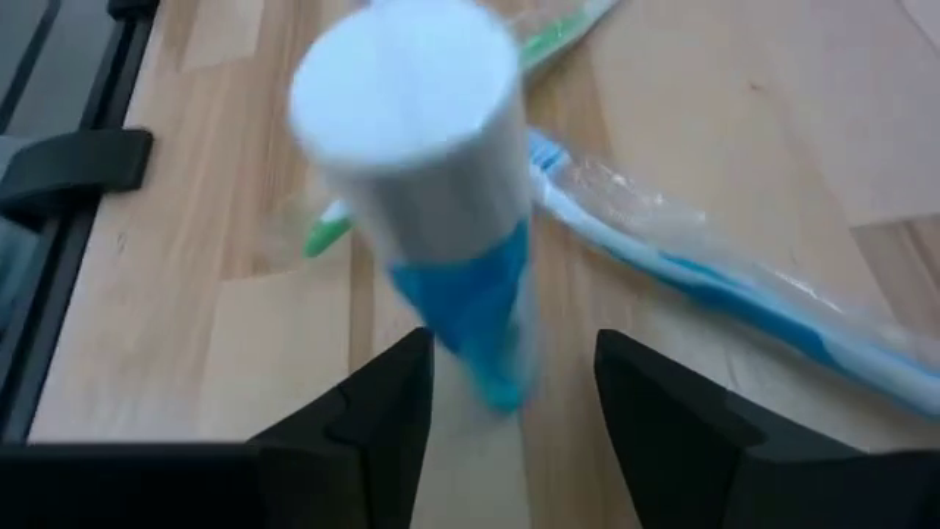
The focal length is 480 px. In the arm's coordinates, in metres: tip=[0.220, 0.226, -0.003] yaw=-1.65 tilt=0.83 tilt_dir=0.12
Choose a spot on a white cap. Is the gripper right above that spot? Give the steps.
White cap: pixel (428, 234)
Where the gripper would land: (518, 348)
Offset right in the image ≈ -0.003 m
Offset up in the image ≈ -0.006 m, after correcting for the viewing angle (in raw pixels, the point is above the landing spot)
Image right, in the arm's axes = (cos(yaw), sin(yaw)) = (cos(-1.65), sin(-1.65)) = (-0.079, -0.997)
Image up, in the arm's axes = (-sin(yaw), cos(yaw)) = (0.997, -0.079)
Move = offset right × image right + offset up × image up = -0.003 × (-0.079, -0.997) + (-0.006) × (0.997, -0.079) = (-0.006, 0.003) m
Target = tip + move = (0.220, 0.226) + (-0.006, 0.003) = (0.214, 0.229) m
Distance to move = √((-0.006)² + 0.003²) = 0.007 m
Lined up (within 0.02 m)? 0.007 < 0.02, so yes
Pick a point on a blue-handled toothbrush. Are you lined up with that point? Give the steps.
Blue-handled toothbrush: pixel (735, 300)
Where the gripper would land: (518, 348)
Offset right in the image ≈ 0.049 m
Offset up in the image ≈ 0.009 m
Image right, in the arm's axes = (cos(yaw), sin(yaw)) = (cos(-1.65), sin(-1.65)) = (-0.079, -0.997)
Image up, in the arm's axes = (-sin(yaw), cos(yaw)) = (0.997, -0.079)
Move = offset right × image right + offset up × image up = 0.049 × (-0.079, -0.997) + 0.009 × (0.997, -0.079) = (0.005, -0.050) m
Target = tip + move = (0.220, 0.226) + (0.005, -0.050) = (0.225, 0.176) m
Distance to move = √(0.005² + (-0.050)²) = 0.050 m
Lined up (within 0.02 m)? 0.050 ≥ 0.02, so no
